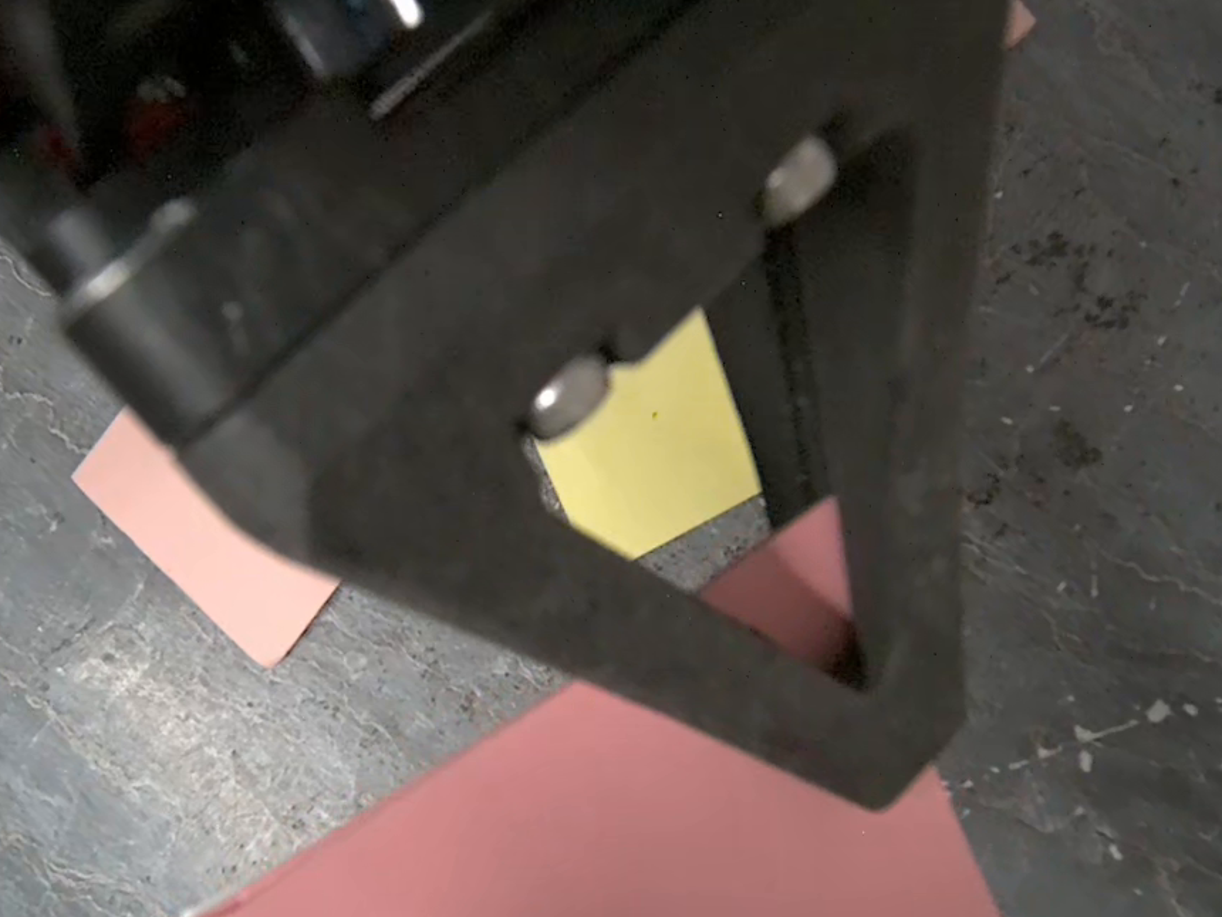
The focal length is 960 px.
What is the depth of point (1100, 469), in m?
0.235
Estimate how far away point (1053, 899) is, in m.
0.232
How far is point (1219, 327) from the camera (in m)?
0.234
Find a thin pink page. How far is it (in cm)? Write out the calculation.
Pixel: (259, 594)
Edges: (90, 454), (305, 629)
Span in the image = √((305 − 90)² + (629 − 454)²) = 277 px
Real span ≈ 7.3 cm
Distance from the camera = focal length × real span / span in the image = 960 × 7.3 / 277 = 25.3 cm
